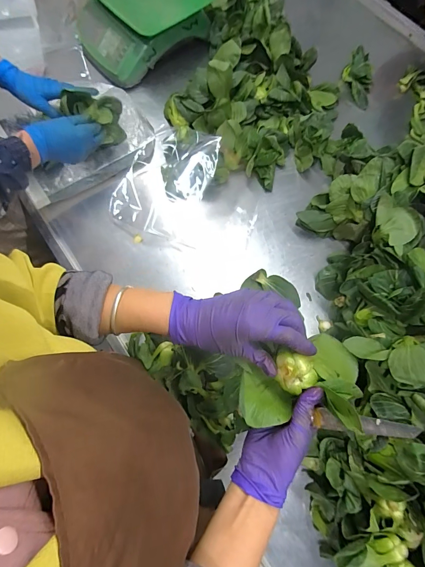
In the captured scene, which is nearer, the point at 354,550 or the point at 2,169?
the point at 354,550

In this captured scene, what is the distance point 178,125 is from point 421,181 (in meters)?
0.50

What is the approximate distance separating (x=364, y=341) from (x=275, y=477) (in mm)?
223

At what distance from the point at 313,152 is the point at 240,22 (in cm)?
38.7

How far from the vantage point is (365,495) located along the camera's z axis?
0.41 metres

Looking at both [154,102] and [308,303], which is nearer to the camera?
[308,303]

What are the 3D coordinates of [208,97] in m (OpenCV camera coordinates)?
(-0.008, -0.406, 0.678)

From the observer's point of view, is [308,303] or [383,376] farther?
[308,303]

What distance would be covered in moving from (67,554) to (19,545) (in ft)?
0.09

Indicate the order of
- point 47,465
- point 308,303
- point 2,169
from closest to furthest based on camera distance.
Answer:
point 47,465 < point 2,169 < point 308,303

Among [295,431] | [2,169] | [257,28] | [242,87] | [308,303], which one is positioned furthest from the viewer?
[257,28]

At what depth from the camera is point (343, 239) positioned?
2.144 feet

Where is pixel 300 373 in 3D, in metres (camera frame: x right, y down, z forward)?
(0.102, 0.104, 0.359)

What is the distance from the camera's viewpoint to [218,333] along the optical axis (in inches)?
13.85

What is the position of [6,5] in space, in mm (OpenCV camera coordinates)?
(-523, -705, 787)

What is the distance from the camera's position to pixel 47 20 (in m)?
0.81

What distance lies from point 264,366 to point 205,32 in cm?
83.9

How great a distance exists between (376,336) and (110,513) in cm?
40.0

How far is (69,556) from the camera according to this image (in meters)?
0.15

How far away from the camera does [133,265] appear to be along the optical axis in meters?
0.64

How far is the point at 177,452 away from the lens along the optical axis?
0.30 metres

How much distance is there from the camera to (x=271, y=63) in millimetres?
740

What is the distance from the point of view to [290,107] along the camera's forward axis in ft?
2.31
